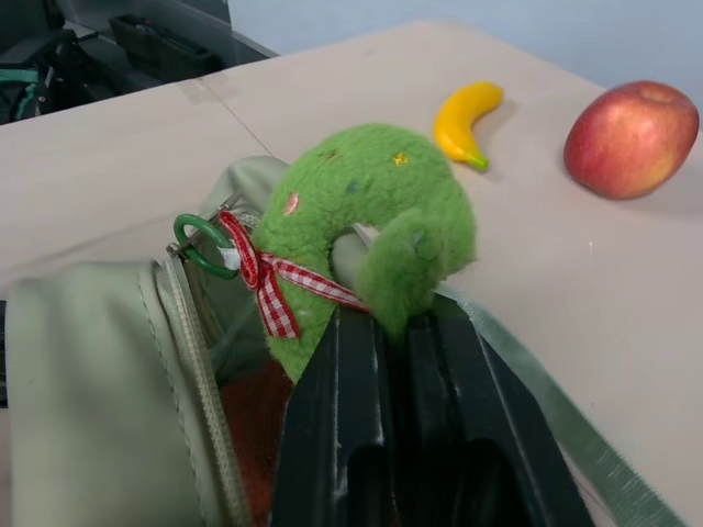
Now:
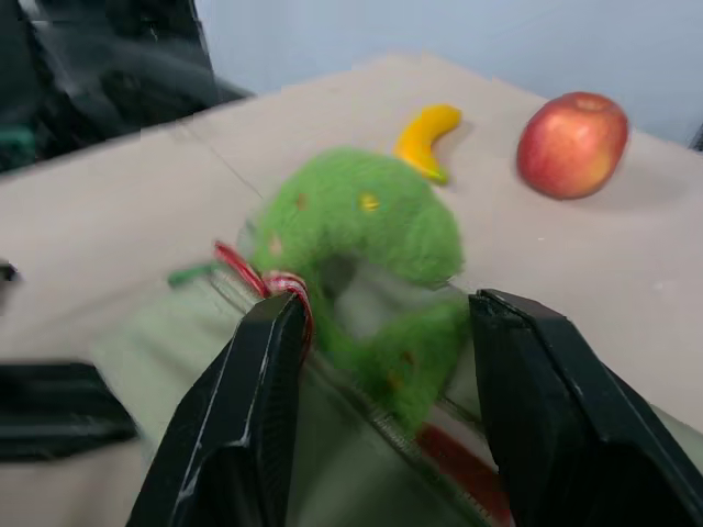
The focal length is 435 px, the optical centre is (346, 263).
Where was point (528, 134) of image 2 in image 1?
[584, 125]
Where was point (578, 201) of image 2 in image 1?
[631, 202]
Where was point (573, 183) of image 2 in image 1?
[630, 183]
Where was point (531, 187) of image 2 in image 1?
[578, 182]
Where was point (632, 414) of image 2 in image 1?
on the gripper
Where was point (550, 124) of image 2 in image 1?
[611, 116]
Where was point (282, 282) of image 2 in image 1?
moved
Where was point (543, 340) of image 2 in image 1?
on the gripper
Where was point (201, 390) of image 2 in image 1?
on the gripper
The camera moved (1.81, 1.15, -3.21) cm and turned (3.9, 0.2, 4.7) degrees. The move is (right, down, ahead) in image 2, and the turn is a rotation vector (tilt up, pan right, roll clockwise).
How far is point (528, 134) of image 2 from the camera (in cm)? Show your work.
Match in image 1: (584, 125)
Lens distortion: small
Without the rotation = (584, 125) rotated by (-3.9, -0.2, -4.7) degrees = (567, 139)
Shift in x = 567 − 528 = 39 px
Pixels from centre = 567 − 346 = 221 px
Depth = (focal length × move right − pixels from centre × move ahead) / shift = (435 × 1.81 − 221 × (-3.21)) / 39 = (787.35 − (-709.41)) / 39 = 1496.76 / 39 = 38.4 cm
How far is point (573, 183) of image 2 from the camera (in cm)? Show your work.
Match in image 1: (630, 183)
Lens distortion: small
Without the rotation = (630, 183) rotated by (-3.9, -0.2, -4.7) degrees = (618, 191)
Shift in x = 618 − 573 = 45 px
Pixels from centre = 618 − 346 = 272 px
Depth = (focal length × move right − pixels from centre × move ahead) / shift = (435 × 1.81 − 272 × (-3.21)) / 45 = (787.35 − (-873.12)) / 45 = 1660.47 / 45 = 36.9 cm
